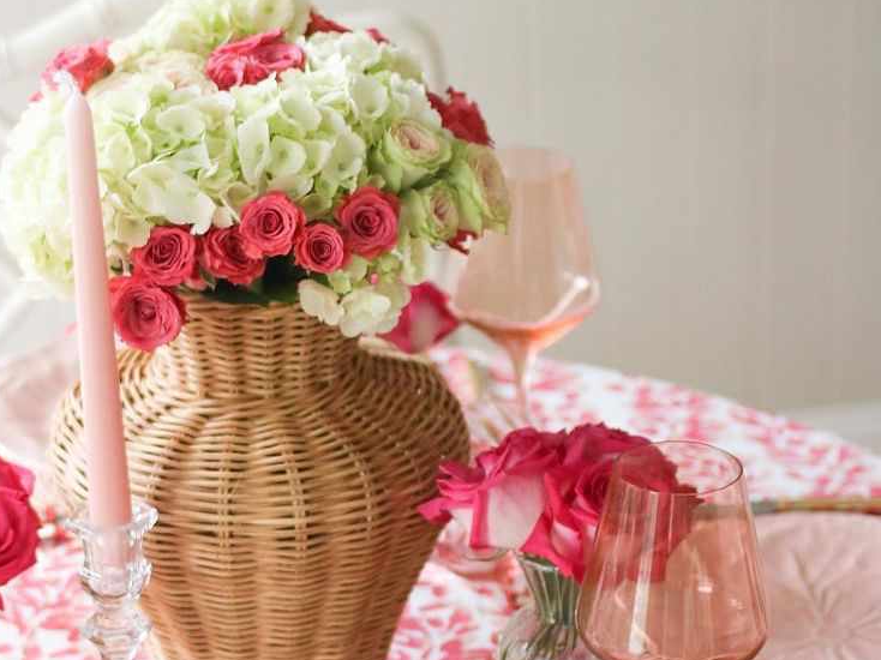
- the woven rattan vase at pixel (277, 528) depth estimate (m): 1.65
- camera-to-flower arrangement at pixel (256, 162) distance (m): 1.56
- depth reading for the pink drinking glass at pixel (673, 635) (m): 1.53
